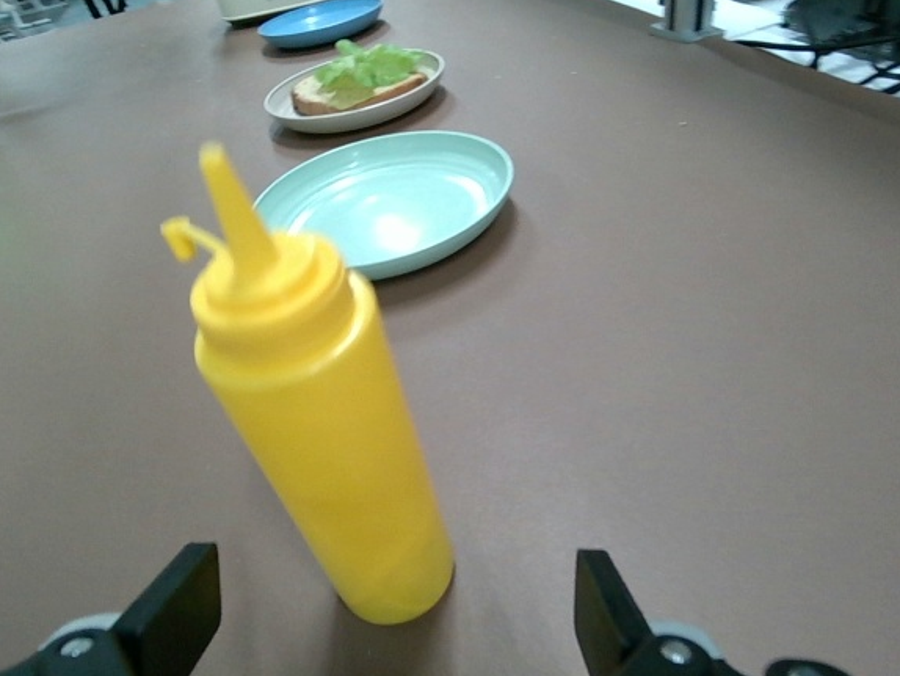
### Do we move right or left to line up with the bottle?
left

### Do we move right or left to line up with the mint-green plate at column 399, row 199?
left

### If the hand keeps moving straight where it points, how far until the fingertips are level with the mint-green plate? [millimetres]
325 mm

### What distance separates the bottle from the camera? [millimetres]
138 mm

